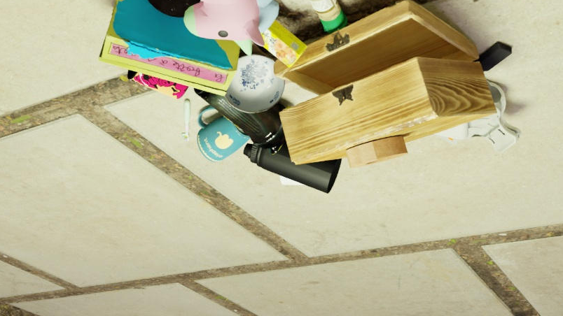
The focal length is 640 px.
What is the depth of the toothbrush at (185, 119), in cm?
137.8
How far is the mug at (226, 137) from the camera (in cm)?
134.2
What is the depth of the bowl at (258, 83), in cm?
116.7
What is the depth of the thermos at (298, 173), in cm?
135.4
